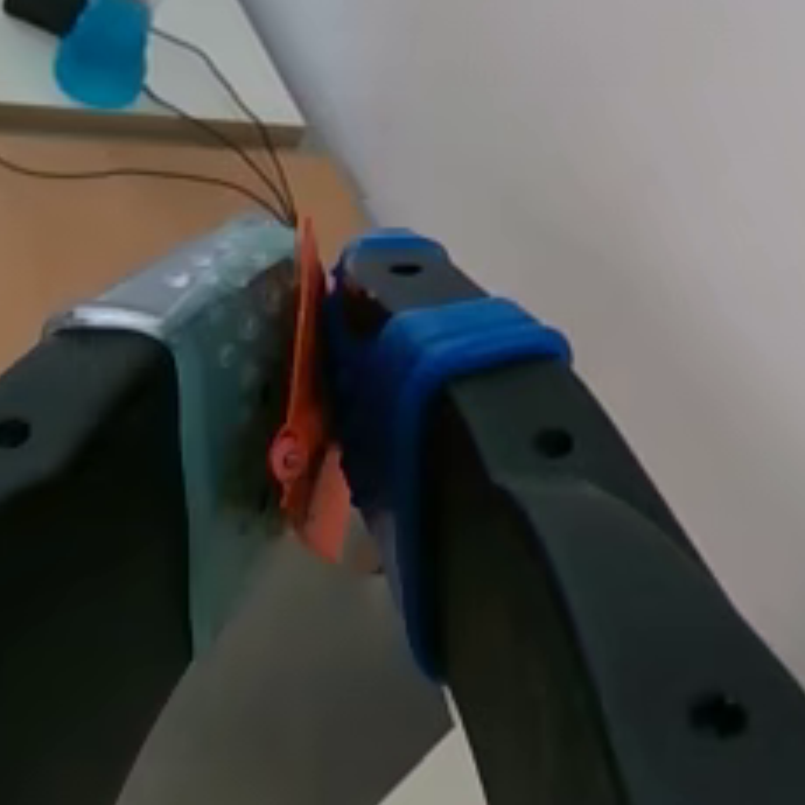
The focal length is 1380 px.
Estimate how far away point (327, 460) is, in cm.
12.5
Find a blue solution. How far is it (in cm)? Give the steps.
Position in the image: (103, 54)
Opposite edges: (61, 42), (145, 49)
Size in the image = √((145 - 61)² + (49 - 42)²) = 84 px
Real size ≈ 6.3 cm
Depth = focal length × real size / size in the image = 1380 × 6.3 / 84 = 103.5 cm
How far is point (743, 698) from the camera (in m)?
0.066
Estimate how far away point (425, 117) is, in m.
1.049
